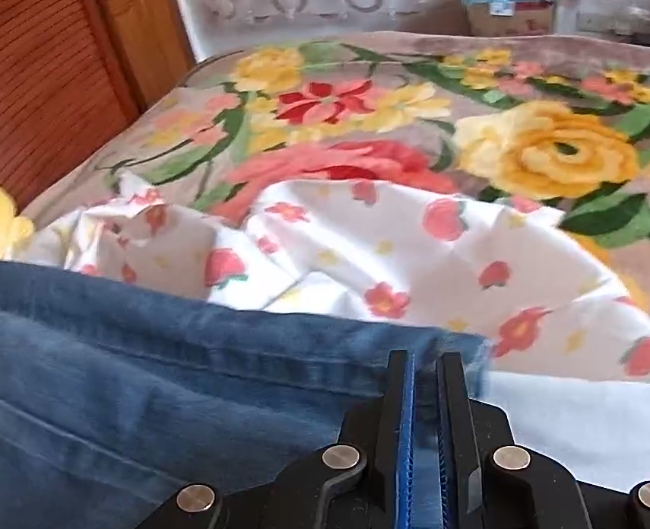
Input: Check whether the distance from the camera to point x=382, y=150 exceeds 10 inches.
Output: Yes
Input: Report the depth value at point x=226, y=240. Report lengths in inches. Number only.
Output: 18.5
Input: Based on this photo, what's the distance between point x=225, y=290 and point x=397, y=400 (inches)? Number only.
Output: 14.1
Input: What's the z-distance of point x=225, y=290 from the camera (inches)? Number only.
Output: 17.1
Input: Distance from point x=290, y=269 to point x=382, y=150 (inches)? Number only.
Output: 14.2
